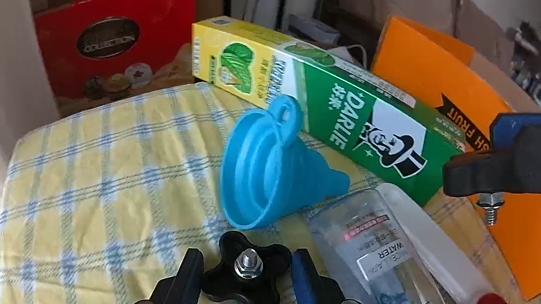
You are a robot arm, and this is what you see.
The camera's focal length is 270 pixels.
straight-line distance the cardboard box seen at column 352, row 110 to the metal bolt seen at column 249, row 265: 12 cm
lens-to-blue collapsible funnel seen at column 275, row 169 distance: 11 cm
the metal bolt seen at column 249, row 265/the cardboard box seen at column 352, row 110 farther from lens: the cardboard box
